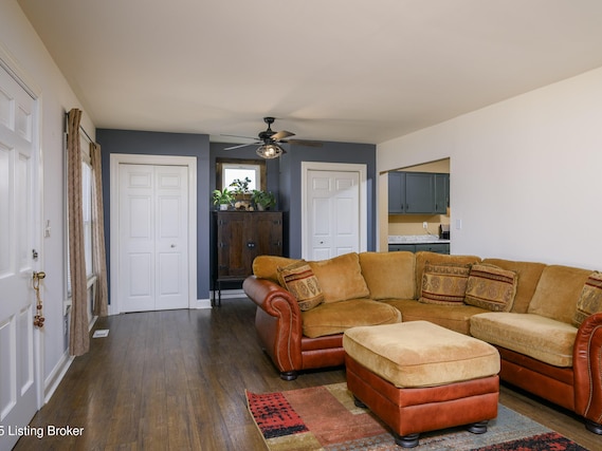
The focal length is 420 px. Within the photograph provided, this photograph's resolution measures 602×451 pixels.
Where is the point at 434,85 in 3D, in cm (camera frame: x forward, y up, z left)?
(387, 129, -123)

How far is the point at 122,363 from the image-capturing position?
3.73m

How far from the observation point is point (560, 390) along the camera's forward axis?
2650mm

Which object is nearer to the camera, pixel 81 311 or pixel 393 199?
pixel 81 311

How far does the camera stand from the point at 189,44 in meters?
2.99

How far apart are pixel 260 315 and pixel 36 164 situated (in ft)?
7.10

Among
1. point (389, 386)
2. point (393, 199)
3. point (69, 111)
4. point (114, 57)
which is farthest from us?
point (393, 199)

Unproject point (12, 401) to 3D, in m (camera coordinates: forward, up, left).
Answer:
(2.30, -0.96, 1.56)

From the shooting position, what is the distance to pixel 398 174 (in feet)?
24.3

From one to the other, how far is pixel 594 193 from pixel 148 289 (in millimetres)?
5321

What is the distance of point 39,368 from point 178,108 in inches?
115

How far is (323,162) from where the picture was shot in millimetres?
6642

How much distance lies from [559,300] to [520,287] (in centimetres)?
41

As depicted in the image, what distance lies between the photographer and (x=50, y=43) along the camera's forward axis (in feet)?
9.79

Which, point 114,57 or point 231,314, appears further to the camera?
point 231,314

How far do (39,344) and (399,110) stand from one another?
4.03 meters

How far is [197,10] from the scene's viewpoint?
2496 mm

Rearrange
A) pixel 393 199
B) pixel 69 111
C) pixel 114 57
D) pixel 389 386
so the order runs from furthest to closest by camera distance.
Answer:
pixel 393 199 > pixel 69 111 > pixel 114 57 > pixel 389 386

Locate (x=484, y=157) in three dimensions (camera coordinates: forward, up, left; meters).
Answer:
(4.65, 0.75, -2.03)

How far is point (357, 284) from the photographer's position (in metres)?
4.10

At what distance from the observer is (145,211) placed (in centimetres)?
591

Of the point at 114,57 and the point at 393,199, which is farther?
the point at 393,199

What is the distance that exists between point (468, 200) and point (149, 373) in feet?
12.5
